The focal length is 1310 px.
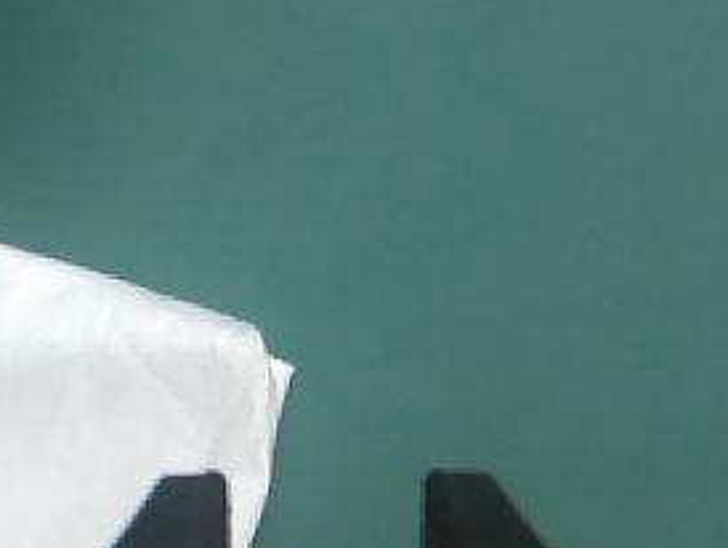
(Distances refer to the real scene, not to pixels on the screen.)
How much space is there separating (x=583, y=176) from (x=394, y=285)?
5.5 centimetres

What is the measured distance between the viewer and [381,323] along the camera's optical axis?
309 mm

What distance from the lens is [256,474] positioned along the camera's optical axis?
0.290 metres

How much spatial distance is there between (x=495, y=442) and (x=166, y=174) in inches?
3.93

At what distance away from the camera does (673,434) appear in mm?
310

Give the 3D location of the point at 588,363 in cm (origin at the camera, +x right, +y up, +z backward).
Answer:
(5.3, -2.1, -31.2)

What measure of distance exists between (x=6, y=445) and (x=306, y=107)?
4.22 inches

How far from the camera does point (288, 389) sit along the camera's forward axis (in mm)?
302

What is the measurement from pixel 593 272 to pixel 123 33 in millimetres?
129

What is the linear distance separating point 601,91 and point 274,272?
9.5cm

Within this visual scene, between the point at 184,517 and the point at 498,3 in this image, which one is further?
the point at 498,3

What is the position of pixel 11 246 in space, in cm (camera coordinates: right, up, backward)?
(-8.2, 0.6, -30.2)

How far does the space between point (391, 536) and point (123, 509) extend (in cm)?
6.0

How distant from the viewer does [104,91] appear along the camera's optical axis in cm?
31.5

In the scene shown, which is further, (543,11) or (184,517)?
(543,11)

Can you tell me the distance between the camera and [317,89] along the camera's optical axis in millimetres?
323

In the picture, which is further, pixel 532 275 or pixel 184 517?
pixel 532 275

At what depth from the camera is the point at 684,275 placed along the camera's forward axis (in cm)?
32.1

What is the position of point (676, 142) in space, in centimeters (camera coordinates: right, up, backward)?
(7.8, 3.3, -33.0)

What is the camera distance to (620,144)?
328 mm

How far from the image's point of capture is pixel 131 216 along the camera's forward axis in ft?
1.011
